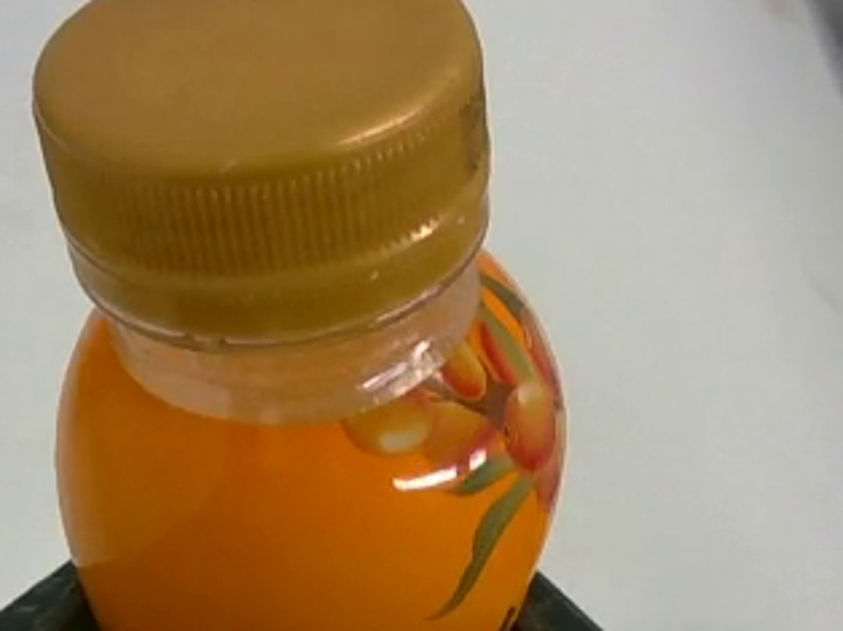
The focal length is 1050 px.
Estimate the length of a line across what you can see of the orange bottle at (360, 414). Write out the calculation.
Actual span ~ 5.2 cm
Endpoints: (61, 433), (559, 402)
Span in the image = sqrt((559 - 61)**2 + (433 - 402)**2) = 499 px
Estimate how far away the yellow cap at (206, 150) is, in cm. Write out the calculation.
Actual span ~ 3.5 cm
Endpoints: (48, 164), (484, 126)
Span in the image = sqrt((484 - 48)**2 + (164 - 126)**2) = 438 px
Distance = focal length * actual span / span in the image = 1050 * 3.5 / 438 = 8.4 cm
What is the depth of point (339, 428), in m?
0.10
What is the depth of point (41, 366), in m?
0.50
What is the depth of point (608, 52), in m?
0.70
